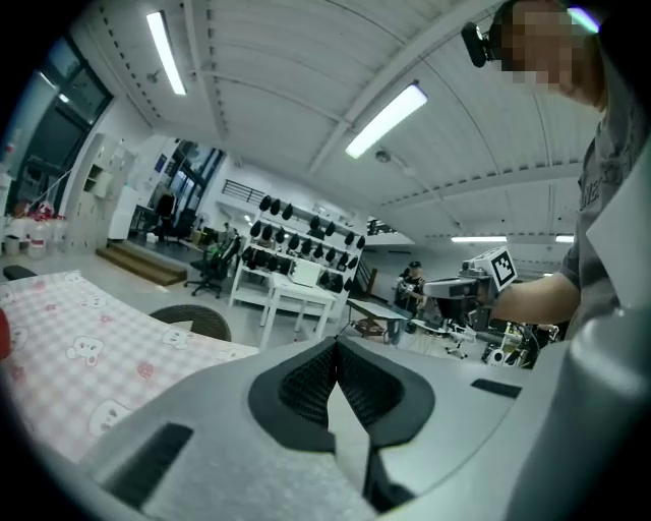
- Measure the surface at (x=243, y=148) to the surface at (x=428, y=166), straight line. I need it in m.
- It's about 3.41 metres.
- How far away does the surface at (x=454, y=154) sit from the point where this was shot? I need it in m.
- It's 1.46 metres away.
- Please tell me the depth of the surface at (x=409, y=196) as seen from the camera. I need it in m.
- Its depth is about 2.88 metres.
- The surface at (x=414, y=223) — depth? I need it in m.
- Estimated at 3.84 metres.
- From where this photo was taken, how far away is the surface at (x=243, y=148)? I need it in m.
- Approximately 2.46 metres.
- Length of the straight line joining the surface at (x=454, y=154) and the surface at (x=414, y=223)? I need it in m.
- approx 2.49 metres
